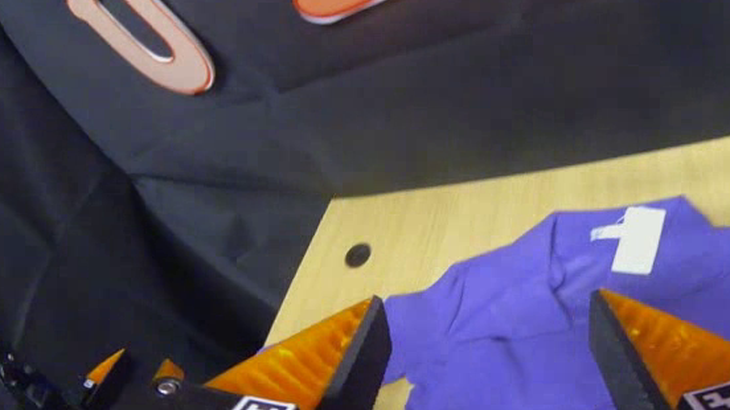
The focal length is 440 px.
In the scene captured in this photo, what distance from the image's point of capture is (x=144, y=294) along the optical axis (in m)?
0.991

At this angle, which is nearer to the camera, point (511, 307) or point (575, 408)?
point (575, 408)

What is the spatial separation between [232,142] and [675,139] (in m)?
0.651

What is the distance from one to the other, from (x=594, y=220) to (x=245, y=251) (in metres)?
0.668

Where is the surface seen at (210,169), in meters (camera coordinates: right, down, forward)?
(-0.278, -0.059, 0.726)

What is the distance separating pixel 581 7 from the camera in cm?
29.3

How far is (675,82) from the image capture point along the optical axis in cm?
34.3

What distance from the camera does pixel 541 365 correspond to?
382 millimetres

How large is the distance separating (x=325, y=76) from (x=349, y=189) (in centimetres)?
31.8

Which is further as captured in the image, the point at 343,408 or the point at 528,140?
the point at 528,140

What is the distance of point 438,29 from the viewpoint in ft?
1.183

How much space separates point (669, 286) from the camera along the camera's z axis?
0.361 metres

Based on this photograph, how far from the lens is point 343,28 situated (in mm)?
386

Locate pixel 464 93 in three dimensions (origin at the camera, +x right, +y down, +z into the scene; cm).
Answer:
(10.8, -13.9, 44.2)

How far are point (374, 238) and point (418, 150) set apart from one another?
0.212 meters

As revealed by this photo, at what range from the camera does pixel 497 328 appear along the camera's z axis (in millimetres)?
445
